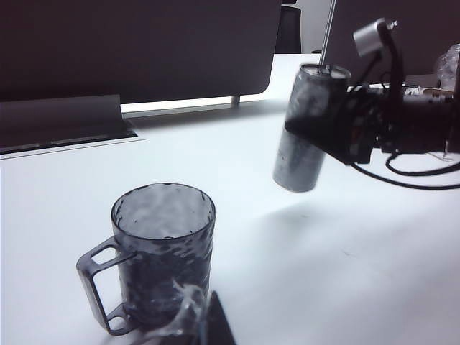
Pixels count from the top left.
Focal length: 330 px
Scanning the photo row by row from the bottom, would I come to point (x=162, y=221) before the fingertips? No.
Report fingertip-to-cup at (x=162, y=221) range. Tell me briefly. 20.4cm.
